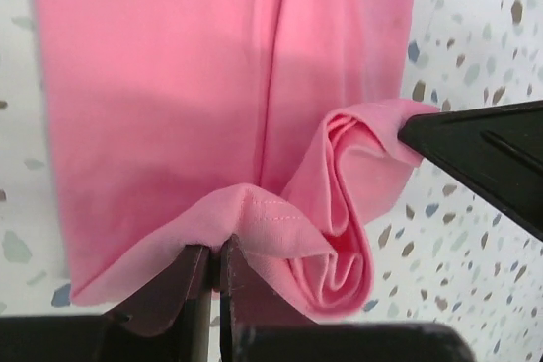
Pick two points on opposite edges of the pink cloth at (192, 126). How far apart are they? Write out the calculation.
Real size ≈ 17.2 cm
Endpoints: (49, 126), (398, 126)
Size in the image = 398 − 49 = 349 px
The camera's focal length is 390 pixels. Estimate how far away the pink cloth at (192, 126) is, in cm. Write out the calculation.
Distance = focal length × real size ÷ size in the image = 390 × 17.2 ÷ 349 = 19.2 cm
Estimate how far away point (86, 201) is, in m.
0.194
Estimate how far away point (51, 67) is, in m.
0.172
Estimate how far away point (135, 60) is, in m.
0.186
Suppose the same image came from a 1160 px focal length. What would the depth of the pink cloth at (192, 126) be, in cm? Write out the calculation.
Distance = focal length × real size ÷ size in the image = 1160 × 17.2 ÷ 349 = 57.2 cm
